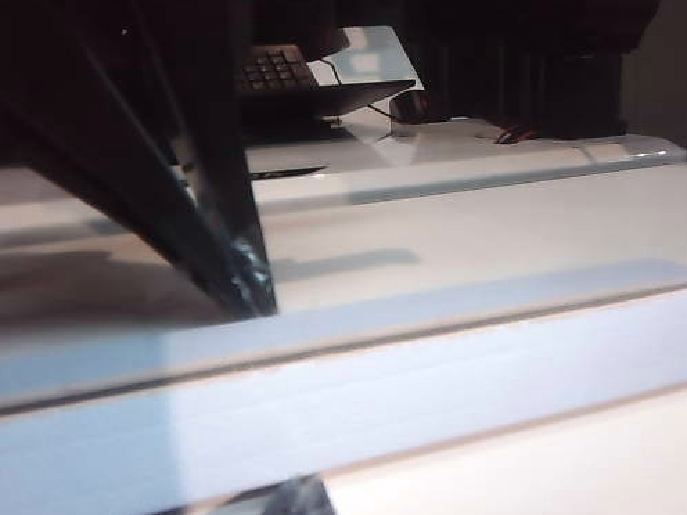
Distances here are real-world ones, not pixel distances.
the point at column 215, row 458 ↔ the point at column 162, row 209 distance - 3.9 centimetres
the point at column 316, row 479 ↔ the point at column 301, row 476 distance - 0.3 centimetres
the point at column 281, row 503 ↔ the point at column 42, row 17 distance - 7.0 centimetres
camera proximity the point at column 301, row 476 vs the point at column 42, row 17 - the point at column 42, row 17
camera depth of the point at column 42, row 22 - 7.5 centimetres
